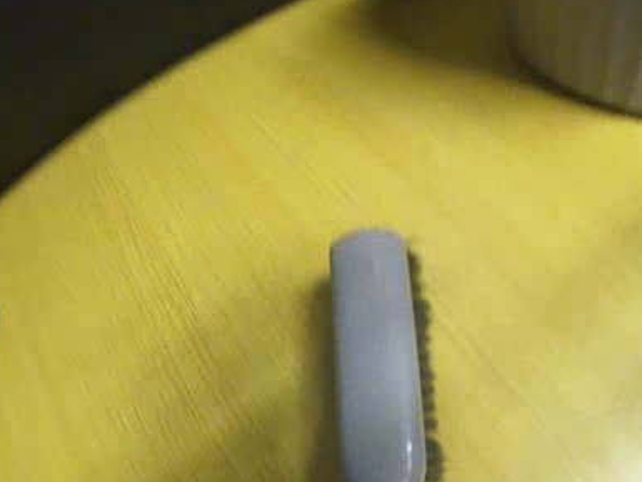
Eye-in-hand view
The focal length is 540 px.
Please tell me the depth of point (290, 165) as seen from the camera.
a: 35 centimeters
b: 17 centimeters
a
Please determine how far apart point (20, 332) and point (290, 165) are.
a: 40 centimeters
b: 23 centimeters
b
Which has the larger distance to the camera, point (149, 177) or point (135, 371)?
a: point (149, 177)
b: point (135, 371)
a
